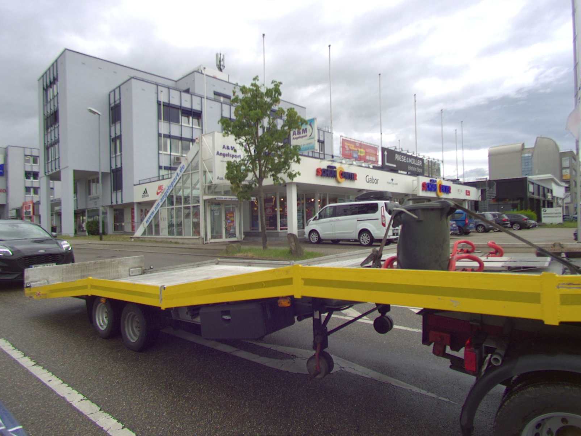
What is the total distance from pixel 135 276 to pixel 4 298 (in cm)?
247

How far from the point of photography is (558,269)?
2270mm

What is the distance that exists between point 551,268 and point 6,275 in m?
9.02

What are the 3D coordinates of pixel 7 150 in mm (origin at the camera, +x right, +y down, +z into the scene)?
(-54543, -12638, 67109)

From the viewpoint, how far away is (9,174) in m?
67.1

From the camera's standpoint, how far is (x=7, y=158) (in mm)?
67467

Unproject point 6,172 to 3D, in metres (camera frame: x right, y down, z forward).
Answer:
(-56.27, -8.84, 68.87)

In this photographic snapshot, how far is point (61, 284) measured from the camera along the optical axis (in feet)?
20.2

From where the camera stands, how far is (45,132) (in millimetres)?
36984

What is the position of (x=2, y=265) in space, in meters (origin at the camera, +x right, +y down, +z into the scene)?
(-5.94, 0.96, 7.18)

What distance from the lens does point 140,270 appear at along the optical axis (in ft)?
24.0

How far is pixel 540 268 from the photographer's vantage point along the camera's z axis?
94.5 inches

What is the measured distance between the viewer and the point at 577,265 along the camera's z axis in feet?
7.37

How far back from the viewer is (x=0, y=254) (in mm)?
7373
